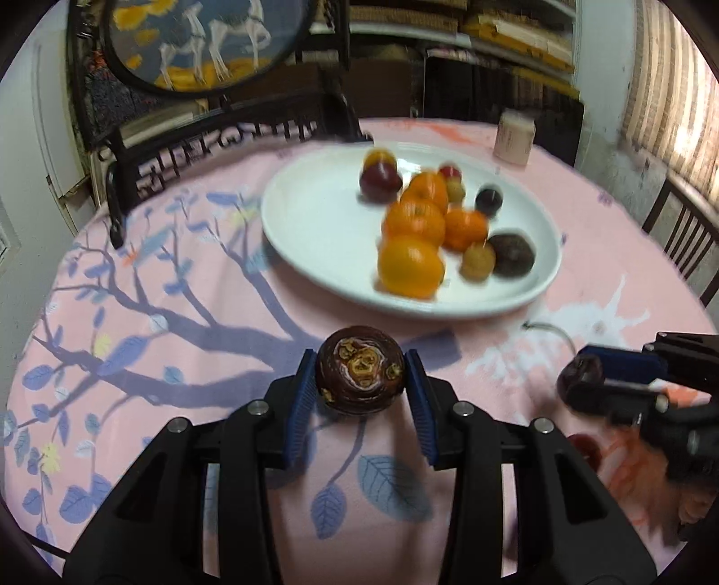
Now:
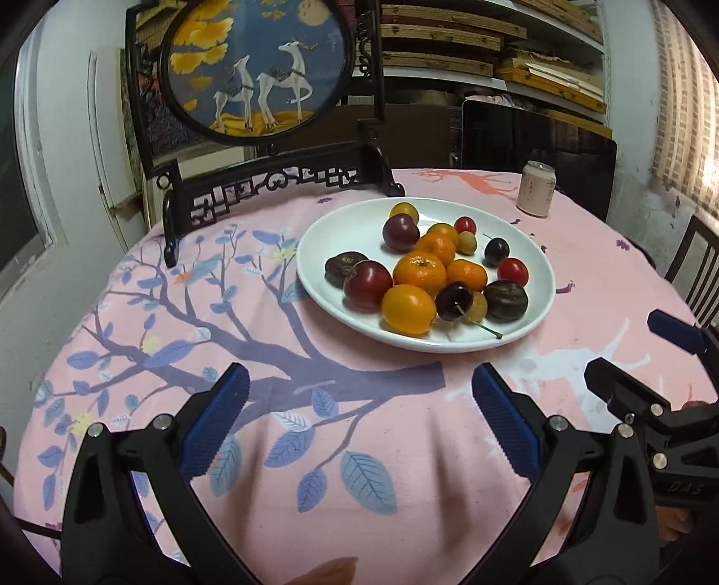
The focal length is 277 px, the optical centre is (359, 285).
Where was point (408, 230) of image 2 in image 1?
[388, 177]
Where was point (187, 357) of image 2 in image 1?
[143, 356]
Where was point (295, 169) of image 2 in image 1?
[251, 124]
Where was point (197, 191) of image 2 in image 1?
[143, 158]
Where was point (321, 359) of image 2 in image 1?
[306, 338]
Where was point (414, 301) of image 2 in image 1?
[417, 256]
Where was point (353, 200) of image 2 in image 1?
[318, 150]
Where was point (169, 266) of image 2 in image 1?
[116, 247]
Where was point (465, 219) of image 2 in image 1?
[449, 166]
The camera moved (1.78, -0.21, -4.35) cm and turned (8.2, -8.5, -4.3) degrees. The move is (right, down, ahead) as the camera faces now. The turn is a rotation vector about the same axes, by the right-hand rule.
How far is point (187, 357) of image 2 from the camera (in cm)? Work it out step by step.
Match in image 1: (143, 356)
Lens distortion: too large to triangulate
Depth by eye ≈ 20.0 cm
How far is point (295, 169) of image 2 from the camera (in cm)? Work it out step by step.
Match in image 1: (251, 124)
Lens distortion: too large to triangulate
Depth by eye ≈ 42.2 cm
